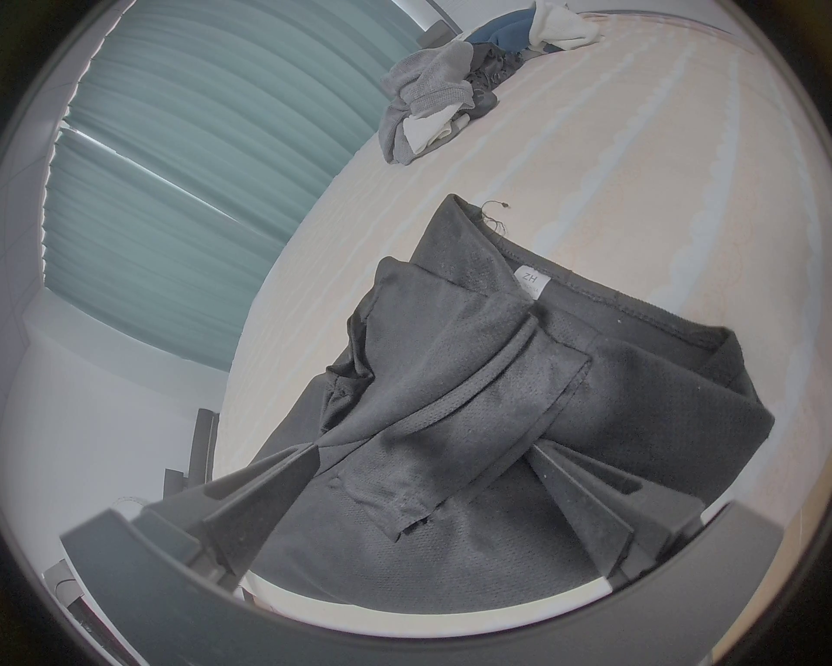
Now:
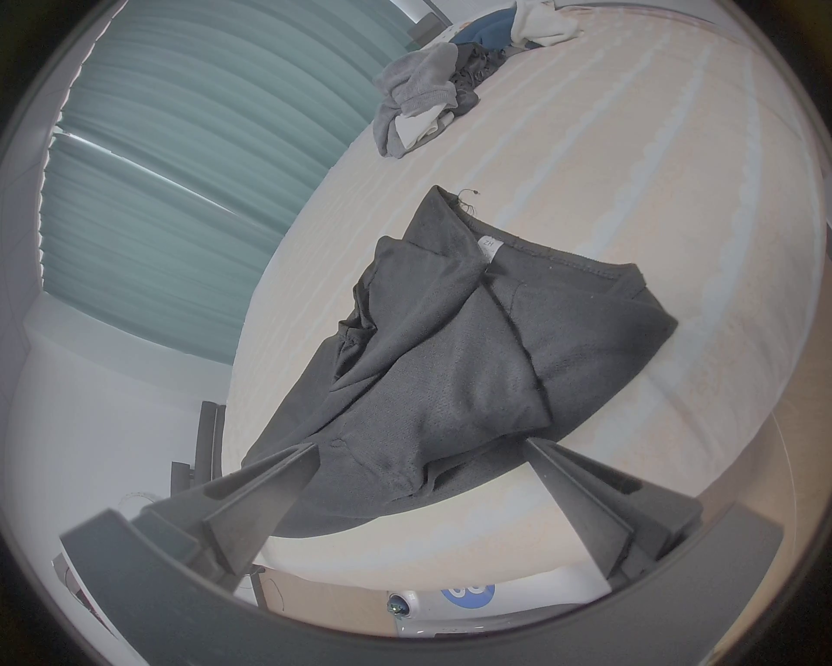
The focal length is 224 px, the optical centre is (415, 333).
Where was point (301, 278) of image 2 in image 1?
[296, 293]
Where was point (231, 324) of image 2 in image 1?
[230, 331]
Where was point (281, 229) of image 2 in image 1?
[283, 238]
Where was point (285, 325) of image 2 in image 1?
[277, 345]
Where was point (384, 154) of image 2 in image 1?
[389, 160]
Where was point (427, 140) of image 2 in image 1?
[440, 144]
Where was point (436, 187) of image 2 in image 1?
[452, 197]
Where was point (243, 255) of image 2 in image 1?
[244, 262]
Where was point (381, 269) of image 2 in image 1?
[382, 299]
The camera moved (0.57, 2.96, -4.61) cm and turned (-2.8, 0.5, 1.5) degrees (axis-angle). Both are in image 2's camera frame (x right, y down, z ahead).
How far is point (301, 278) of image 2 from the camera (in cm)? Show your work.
Match in image 1: (296, 293)
Lens distortion: too large to triangulate
Depth ≈ 49.9 cm
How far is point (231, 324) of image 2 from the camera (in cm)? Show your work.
Match in image 1: (230, 331)
Lens distortion: too large to triangulate
Depth ≈ 173.5 cm
